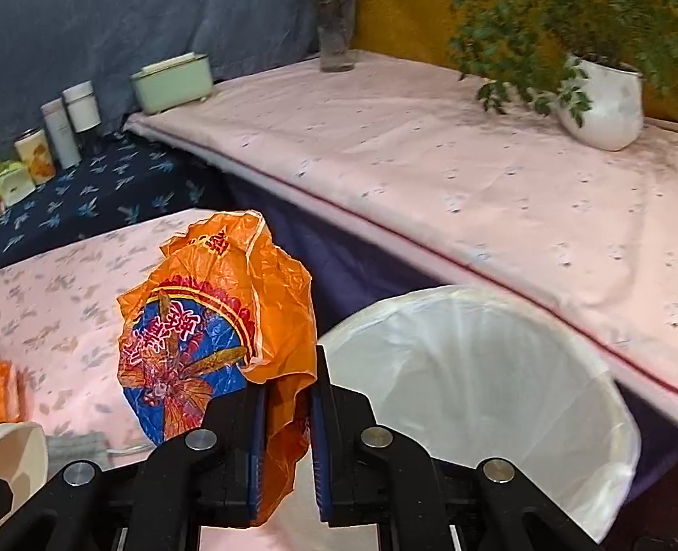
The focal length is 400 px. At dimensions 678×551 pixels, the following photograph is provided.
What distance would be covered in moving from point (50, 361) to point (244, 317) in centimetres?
31.5

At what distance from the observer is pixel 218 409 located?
8.7 cm

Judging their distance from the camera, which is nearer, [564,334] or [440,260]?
[564,334]

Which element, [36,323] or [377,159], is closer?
[36,323]

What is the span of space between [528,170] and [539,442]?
328 mm

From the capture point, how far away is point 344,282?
0.776 m

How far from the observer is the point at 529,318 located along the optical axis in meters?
0.303

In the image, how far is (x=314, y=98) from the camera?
77.8 cm

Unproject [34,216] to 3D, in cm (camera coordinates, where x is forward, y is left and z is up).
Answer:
(63.9, 62.6, 12.0)

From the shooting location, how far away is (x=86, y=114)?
822mm

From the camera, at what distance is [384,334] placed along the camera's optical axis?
1.091ft

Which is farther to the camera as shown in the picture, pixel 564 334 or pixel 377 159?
pixel 377 159

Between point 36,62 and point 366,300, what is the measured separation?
98.8 cm

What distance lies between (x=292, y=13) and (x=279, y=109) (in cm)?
55.7

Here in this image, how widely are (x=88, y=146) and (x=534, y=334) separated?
110.3 centimetres

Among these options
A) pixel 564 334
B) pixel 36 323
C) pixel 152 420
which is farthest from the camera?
pixel 36 323

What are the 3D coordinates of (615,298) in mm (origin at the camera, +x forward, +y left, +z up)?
(276, -236, -20)

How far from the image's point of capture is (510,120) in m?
0.609

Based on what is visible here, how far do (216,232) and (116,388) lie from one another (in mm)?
230

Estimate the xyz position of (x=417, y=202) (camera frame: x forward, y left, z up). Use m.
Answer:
(0.397, -0.081, 0.073)

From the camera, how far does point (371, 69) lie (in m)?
1.002

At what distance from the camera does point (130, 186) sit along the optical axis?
2.295ft

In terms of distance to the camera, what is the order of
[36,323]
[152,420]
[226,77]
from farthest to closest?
[226,77] > [36,323] > [152,420]
